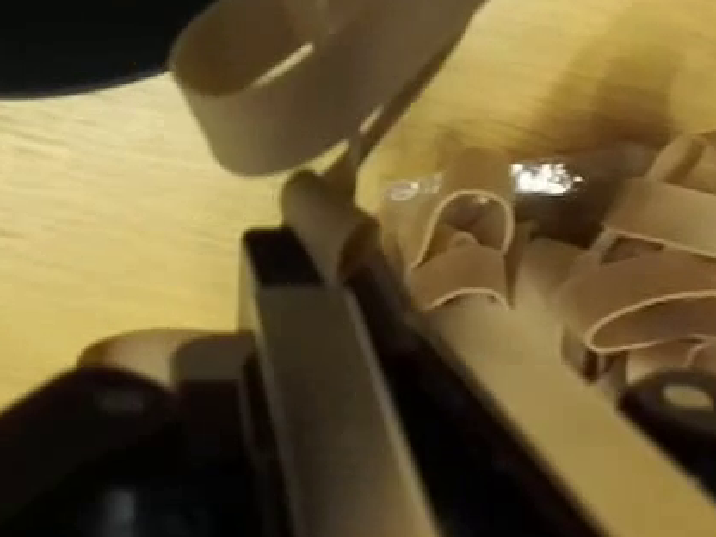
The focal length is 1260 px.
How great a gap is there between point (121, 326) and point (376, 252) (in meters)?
0.210

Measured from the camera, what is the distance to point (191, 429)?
0.125 meters

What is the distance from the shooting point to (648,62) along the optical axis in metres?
0.323

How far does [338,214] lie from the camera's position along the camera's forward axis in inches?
6.71

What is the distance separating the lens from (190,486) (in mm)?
122

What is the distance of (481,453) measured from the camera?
0.122 meters

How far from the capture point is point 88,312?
1.179 ft

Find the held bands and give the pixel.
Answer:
(417, 2)

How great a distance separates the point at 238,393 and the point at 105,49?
127 millimetres

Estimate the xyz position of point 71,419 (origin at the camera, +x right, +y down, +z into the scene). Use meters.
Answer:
(-0.026, 0.014, 0.114)

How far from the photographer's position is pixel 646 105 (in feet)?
1.087

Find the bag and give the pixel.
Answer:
(675, 286)

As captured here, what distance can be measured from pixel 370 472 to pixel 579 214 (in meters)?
0.238

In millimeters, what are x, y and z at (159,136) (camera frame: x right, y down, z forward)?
(-51, -34, 323)

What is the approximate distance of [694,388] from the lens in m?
0.134
